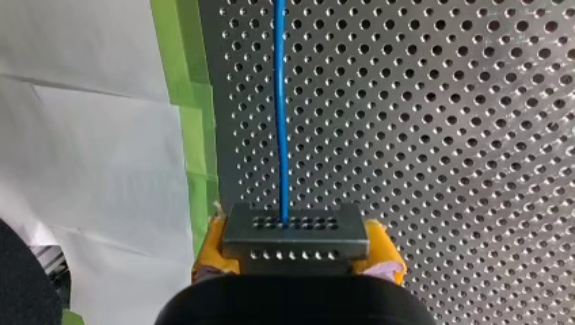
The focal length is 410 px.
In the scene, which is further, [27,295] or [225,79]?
[27,295]

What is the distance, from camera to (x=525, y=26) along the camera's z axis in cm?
31.6

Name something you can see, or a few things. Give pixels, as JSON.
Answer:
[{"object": "connector", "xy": [294, 234]}, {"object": "blue cable", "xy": [281, 102]}]

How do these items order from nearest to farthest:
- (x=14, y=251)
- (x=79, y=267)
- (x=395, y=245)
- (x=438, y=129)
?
(x=438, y=129), (x=395, y=245), (x=14, y=251), (x=79, y=267)

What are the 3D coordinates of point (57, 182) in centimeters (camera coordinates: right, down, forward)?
(-32.6, 1.2, 57.8)

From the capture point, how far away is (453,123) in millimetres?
368

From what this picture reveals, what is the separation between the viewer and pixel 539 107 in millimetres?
340

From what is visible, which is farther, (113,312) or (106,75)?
(113,312)

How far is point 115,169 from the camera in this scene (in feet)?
1.722

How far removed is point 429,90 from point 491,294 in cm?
24.1

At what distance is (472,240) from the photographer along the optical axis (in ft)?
1.368

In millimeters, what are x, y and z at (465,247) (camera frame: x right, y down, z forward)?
(182, 76, 423)

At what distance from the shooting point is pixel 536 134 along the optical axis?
35.4 cm

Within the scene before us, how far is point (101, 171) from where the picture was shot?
1.760 ft

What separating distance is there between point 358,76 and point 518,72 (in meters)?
0.129

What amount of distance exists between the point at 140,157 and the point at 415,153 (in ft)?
1.052

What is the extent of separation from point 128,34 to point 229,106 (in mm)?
125

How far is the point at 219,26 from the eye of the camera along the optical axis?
0.385m
